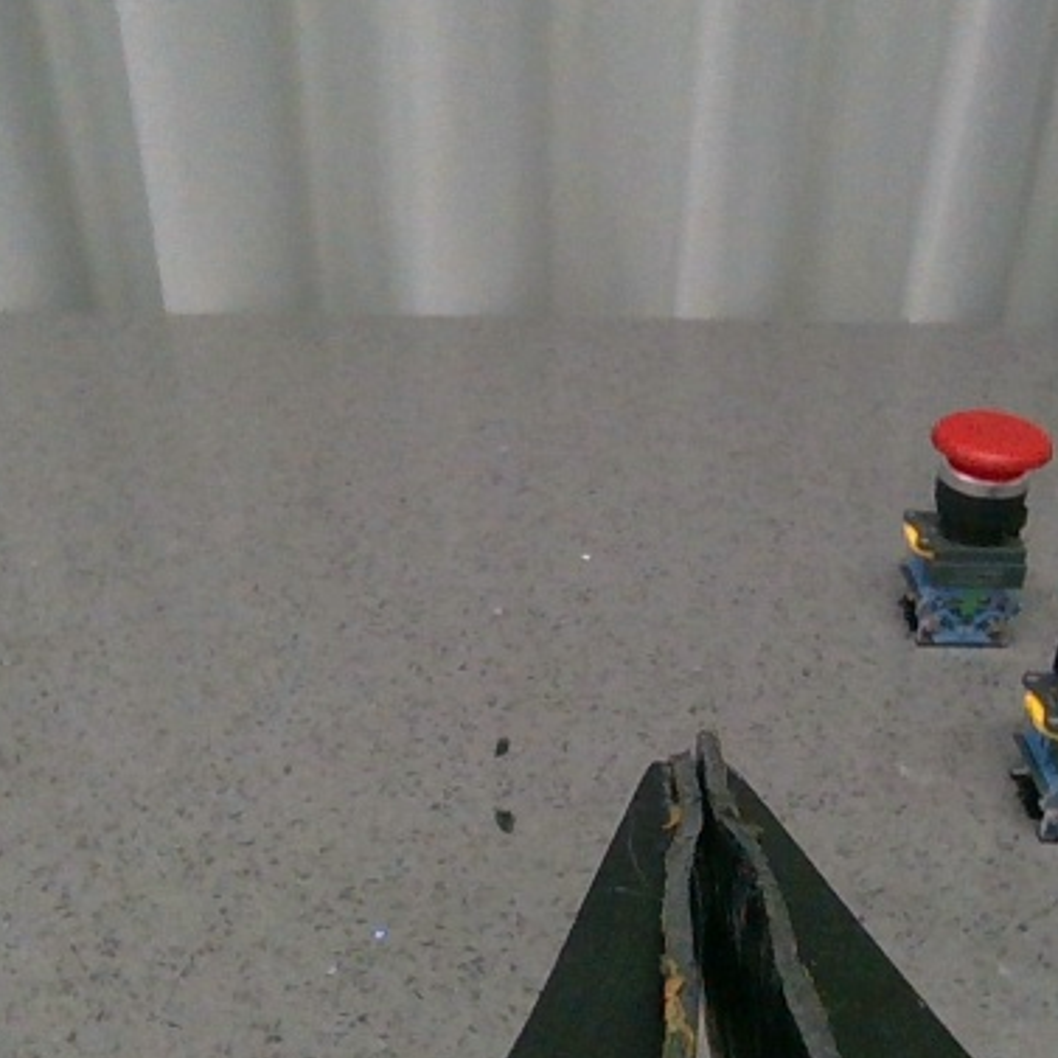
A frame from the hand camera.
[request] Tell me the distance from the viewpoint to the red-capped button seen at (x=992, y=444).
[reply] About 14.2in from the camera.
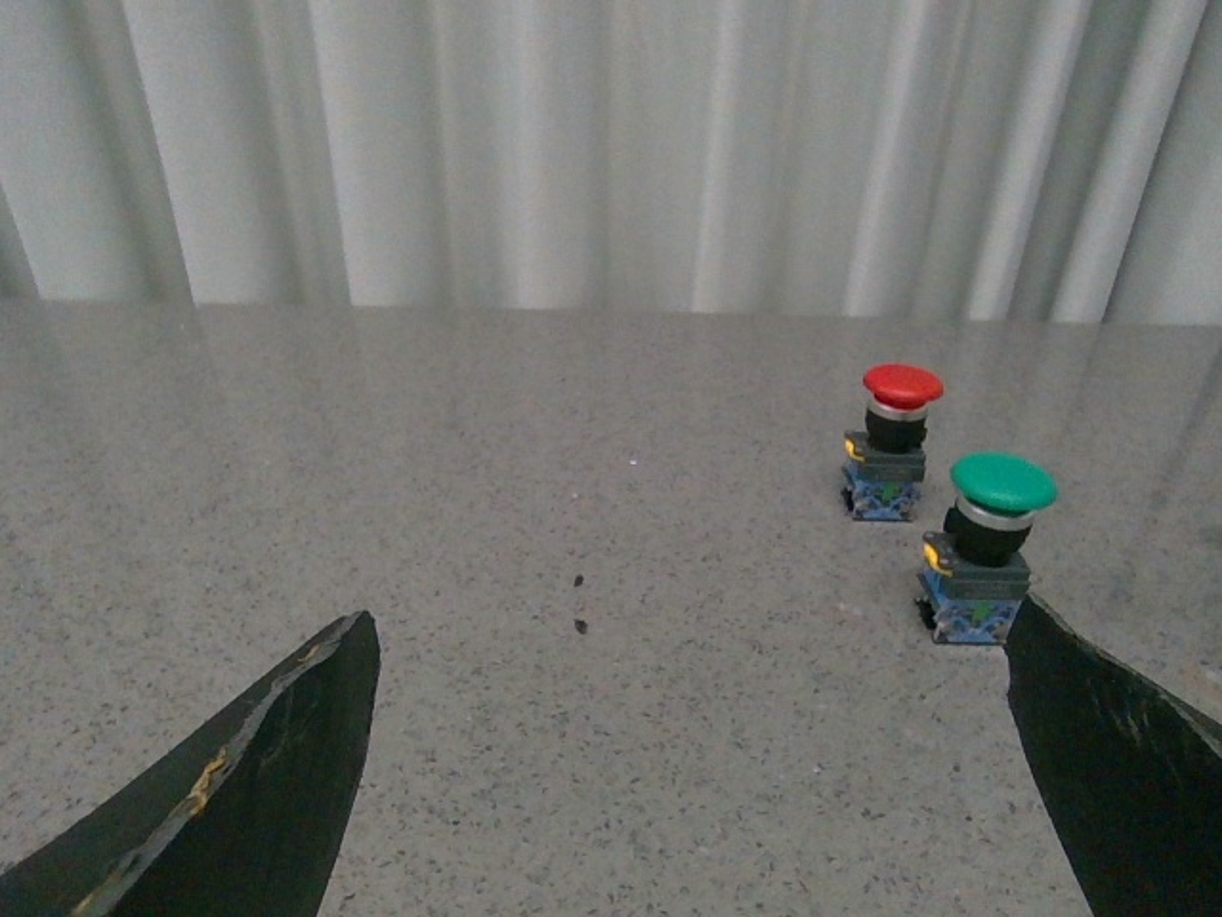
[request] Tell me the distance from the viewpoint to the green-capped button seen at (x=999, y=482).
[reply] About 11.5in from the camera.
